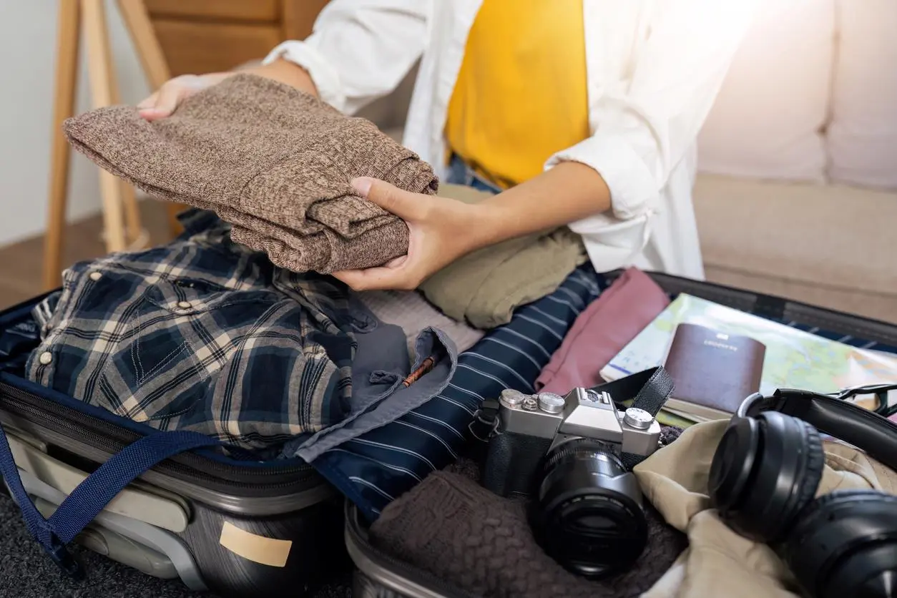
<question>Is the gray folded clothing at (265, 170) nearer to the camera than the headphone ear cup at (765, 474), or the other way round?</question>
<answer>The headphone ear cup.</answer>
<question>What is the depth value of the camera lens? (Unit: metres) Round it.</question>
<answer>0.55 metres.</answer>
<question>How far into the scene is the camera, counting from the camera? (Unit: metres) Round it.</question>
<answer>0.56 metres.</answer>
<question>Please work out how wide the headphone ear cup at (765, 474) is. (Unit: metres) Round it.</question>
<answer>0.07 metres.</answer>
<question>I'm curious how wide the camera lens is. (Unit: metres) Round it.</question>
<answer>0.07 metres.</answer>
